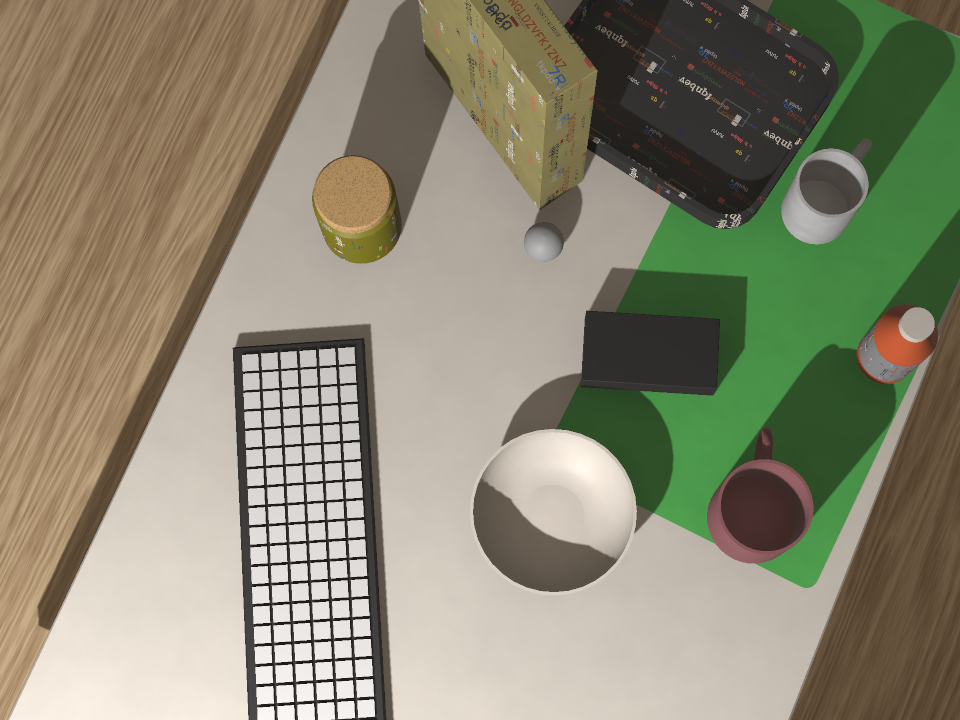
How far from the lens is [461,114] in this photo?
1.852m

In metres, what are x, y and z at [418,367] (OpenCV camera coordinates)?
(-0.061, 0.007, 1.800)

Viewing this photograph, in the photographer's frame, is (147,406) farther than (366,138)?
Yes

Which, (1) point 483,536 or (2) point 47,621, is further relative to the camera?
(2) point 47,621

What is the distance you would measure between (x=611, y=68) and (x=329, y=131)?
295mm

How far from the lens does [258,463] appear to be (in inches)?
69.51

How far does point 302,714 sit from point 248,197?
110.7cm

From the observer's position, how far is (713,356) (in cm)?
176.0

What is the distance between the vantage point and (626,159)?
1.807 meters

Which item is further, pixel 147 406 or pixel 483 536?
pixel 147 406

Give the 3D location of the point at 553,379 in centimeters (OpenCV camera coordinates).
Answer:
(7.3, 1.9, 179.5)

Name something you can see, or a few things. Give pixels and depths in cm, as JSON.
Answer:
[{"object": "keyboard", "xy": [308, 532], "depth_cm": 175.4}, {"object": "tray", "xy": [701, 98], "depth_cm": 184.8}]

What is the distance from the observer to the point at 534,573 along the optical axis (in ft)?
5.713

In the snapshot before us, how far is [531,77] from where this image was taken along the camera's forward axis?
5.007 feet

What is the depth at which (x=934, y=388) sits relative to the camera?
257.7 centimetres

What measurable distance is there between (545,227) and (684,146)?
0.174m

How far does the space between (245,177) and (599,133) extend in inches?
36.90

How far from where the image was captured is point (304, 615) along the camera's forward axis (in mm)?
1735
